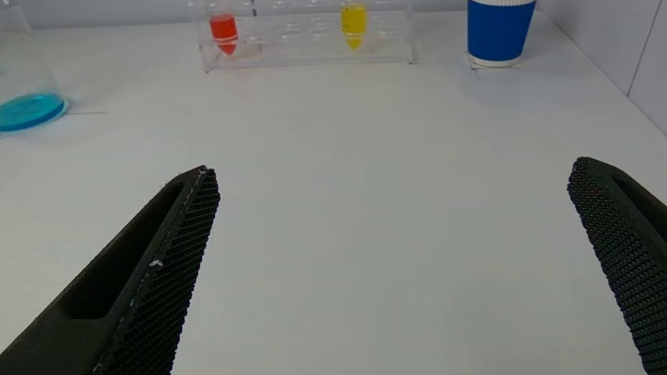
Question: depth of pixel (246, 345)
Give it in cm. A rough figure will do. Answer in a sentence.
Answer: From the viewpoint of this photo, pixel (246, 345) is 25 centimetres away.

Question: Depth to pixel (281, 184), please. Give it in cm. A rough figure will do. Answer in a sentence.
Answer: Pixel (281, 184) sits 36 centimetres from the camera.

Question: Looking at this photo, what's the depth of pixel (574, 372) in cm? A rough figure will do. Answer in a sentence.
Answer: Pixel (574, 372) has a depth from the camera of 22 centimetres.

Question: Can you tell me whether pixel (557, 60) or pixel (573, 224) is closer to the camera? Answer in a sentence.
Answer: Comparing pixel (557, 60) and pixel (573, 224), the smaller distance from the camera belongs to pixel (573, 224).

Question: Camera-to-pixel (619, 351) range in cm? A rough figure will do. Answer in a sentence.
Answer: Along the camera's viewing axis, pixel (619, 351) is 23 centimetres out.

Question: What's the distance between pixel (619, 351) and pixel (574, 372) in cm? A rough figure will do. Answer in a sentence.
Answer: The actual distance between pixel (619, 351) and pixel (574, 372) is close to 3 centimetres.

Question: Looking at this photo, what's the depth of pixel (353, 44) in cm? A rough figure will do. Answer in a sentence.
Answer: The range from the camera to pixel (353, 44) is 52 centimetres.

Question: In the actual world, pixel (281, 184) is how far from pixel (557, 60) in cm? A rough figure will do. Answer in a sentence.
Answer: Pixel (557, 60) lies at a distance from pixel (281, 184) of about 35 centimetres.

